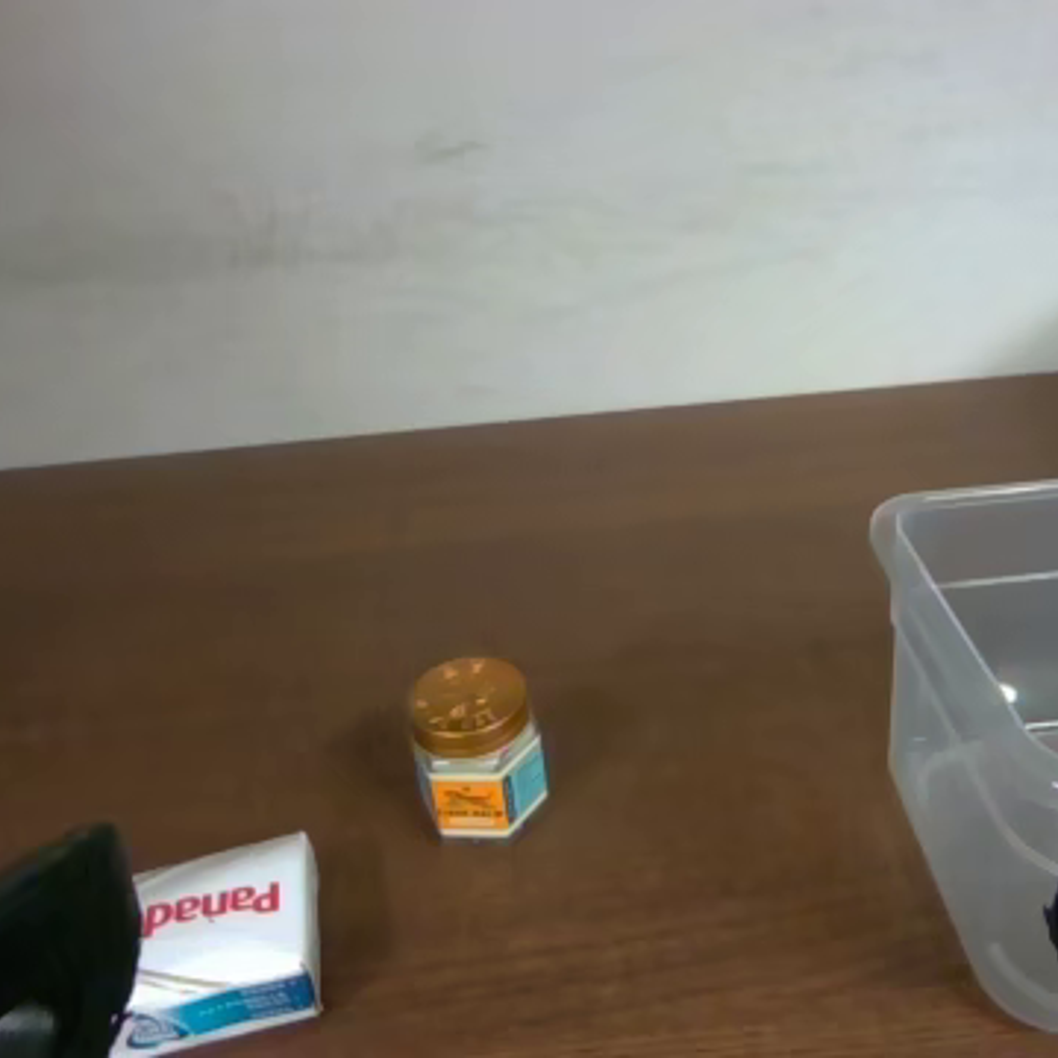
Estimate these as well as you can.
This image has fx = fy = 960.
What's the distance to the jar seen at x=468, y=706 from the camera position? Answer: It's about 29.7cm away.
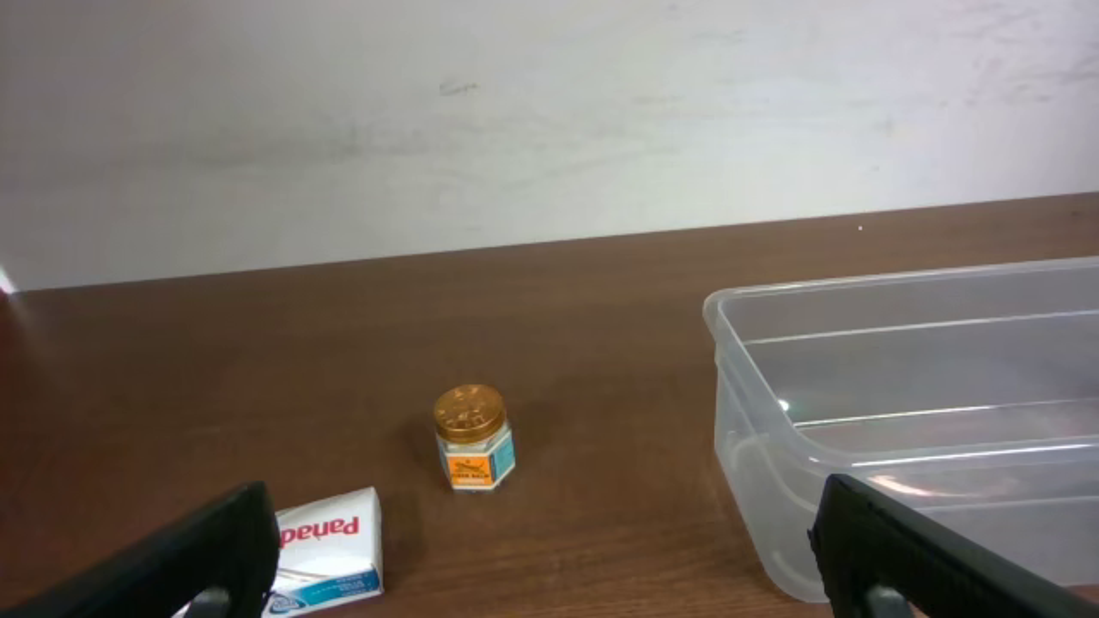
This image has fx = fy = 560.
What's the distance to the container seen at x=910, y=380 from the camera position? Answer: It's about 32.7cm away.
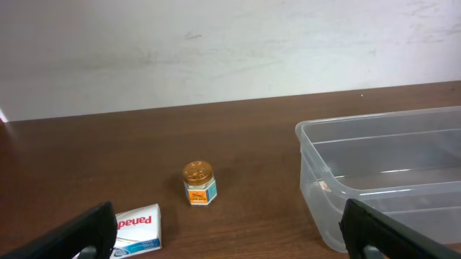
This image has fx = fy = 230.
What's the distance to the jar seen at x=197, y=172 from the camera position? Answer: It's about 29.8cm away.
